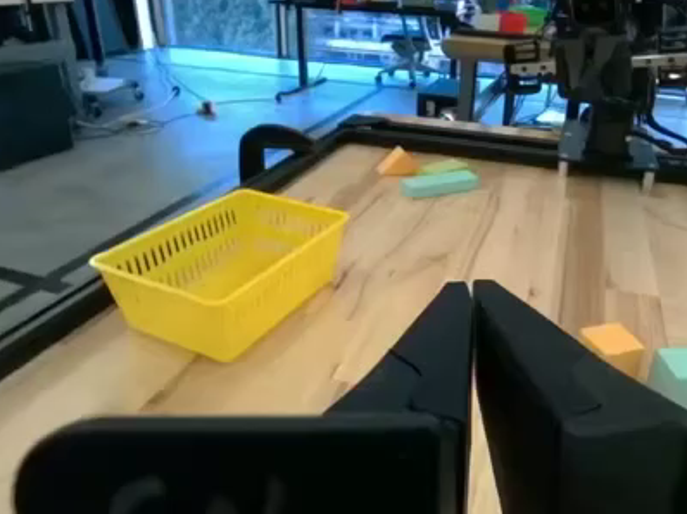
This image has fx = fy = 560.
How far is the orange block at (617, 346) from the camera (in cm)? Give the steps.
True size ~ 3.7 cm
Opposite edges: (592, 326), (641, 364)
Apparent size = sqrt((641 - 592)**2 + (364 - 326)**2) = 62 px
Distance from the camera = focal length * true size / apparent size = 560 * 3.7 / 62 = 33.4 cm
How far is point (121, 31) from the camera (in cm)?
486.3
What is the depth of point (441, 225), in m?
0.576
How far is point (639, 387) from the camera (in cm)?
6.4
